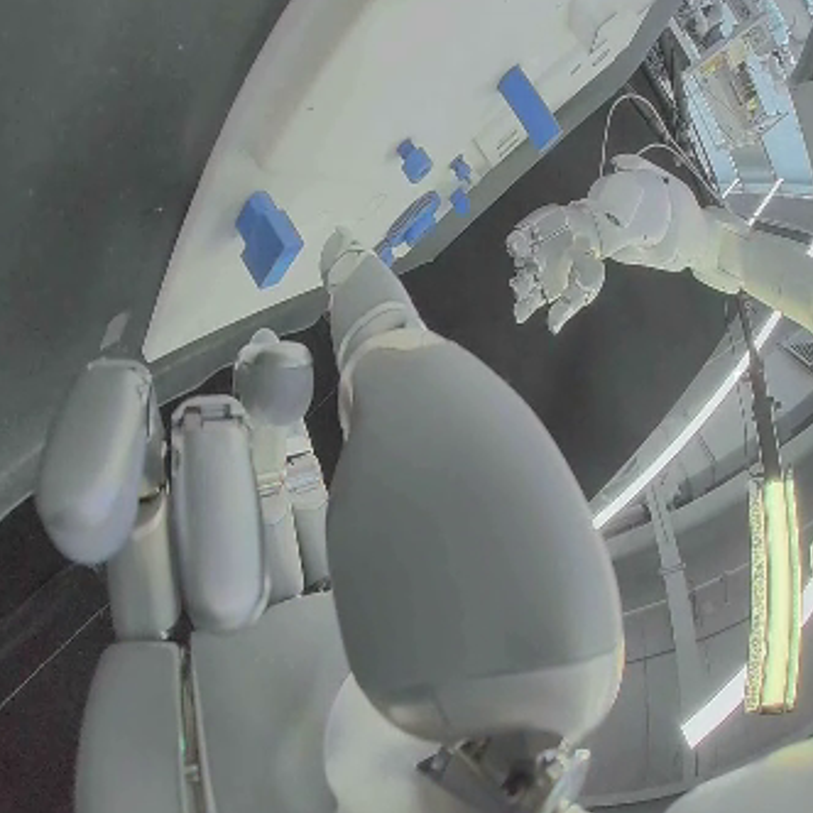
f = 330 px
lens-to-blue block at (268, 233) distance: 11 cm
